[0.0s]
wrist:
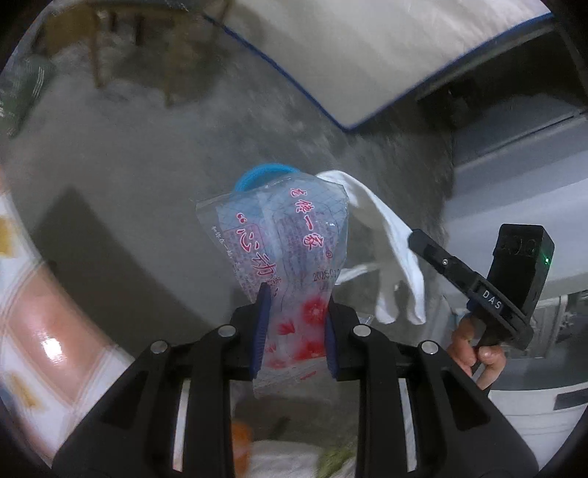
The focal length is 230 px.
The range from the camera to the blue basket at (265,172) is 50.8 cm.
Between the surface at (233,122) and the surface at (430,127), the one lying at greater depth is the surface at (430,127).
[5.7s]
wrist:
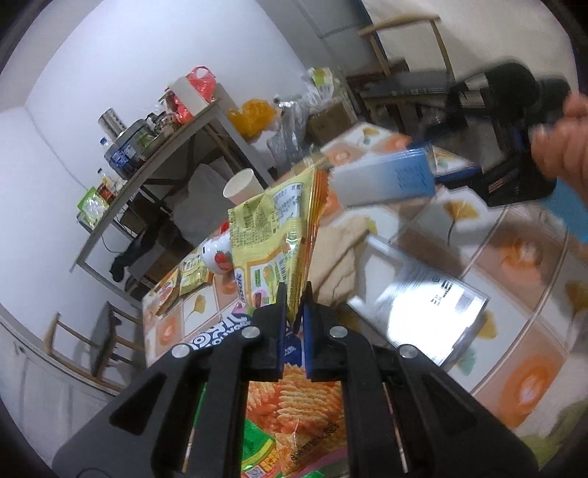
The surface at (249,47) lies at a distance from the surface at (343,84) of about 97.8 cm.
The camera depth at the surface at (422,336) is 15.0 cm.
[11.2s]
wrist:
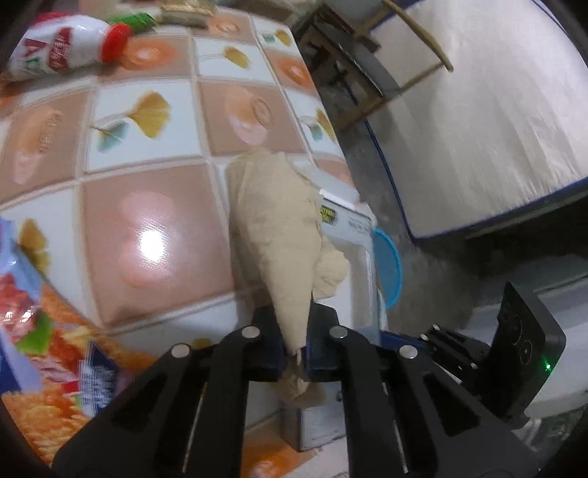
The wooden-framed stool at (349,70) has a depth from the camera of 61.4 cm.
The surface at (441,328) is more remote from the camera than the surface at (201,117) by 2.9 cm.
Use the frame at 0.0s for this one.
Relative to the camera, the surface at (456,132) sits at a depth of 230.6 cm.
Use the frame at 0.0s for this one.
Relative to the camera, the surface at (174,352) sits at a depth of 6.4 cm.
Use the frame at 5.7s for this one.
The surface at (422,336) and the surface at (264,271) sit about 13.9 cm from each other.
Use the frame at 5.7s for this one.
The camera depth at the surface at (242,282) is 13.2 cm.
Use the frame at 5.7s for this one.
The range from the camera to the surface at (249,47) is 153.4 cm.
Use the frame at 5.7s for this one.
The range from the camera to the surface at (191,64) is 145.1 cm.
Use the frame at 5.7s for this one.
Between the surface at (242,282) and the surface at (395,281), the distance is 14.4 cm.
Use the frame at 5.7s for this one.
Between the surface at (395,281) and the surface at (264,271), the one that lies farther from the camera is the surface at (395,281).
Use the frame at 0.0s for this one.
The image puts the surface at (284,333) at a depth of 11.6 cm.
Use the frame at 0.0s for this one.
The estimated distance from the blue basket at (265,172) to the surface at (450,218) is 148.5 cm.
